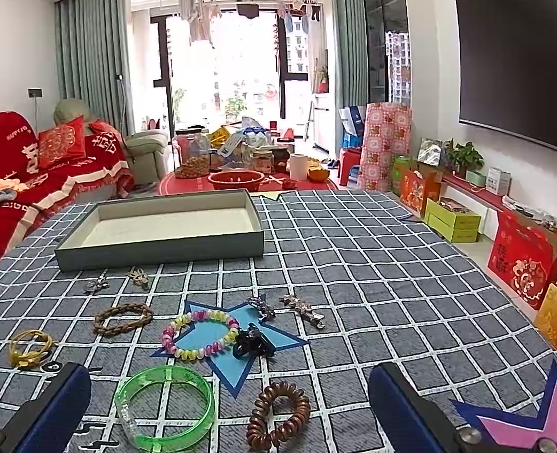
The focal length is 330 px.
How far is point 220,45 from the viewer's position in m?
4.259

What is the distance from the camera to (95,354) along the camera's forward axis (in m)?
0.249

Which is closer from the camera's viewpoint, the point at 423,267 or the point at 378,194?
the point at 423,267

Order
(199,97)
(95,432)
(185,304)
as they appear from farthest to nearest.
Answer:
1. (199,97)
2. (185,304)
3. (95,432)

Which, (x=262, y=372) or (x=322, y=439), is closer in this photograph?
(x=322, y=439)

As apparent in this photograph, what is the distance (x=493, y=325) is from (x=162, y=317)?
1.201ft

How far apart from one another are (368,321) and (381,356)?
5.0cm

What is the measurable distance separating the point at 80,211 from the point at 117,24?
334.4 cm

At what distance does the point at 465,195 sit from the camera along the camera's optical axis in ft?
6.629

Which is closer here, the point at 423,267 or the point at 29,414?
the point at 29,414

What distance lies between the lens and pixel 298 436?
0.191 meters

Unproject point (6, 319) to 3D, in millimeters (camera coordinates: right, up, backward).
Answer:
(-321, -101, -281)

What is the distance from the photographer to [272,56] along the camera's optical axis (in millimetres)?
4485

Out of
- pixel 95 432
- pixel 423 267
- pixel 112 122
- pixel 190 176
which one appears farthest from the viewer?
pixel 112 122

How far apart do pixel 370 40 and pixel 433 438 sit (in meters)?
3.901

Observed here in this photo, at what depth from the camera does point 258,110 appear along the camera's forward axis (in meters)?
4.790

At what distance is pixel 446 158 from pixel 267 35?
3.276 m

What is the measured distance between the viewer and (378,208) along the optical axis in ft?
2.140

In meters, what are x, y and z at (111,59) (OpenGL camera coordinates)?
(-1.713, 1.914, -2.938)

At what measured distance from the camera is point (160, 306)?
32.8 centimetres

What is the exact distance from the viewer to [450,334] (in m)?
0.294

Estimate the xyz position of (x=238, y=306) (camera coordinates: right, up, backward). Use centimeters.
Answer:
(-4.1, -8.3, -33.3)

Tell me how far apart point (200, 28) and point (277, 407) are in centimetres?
480.6
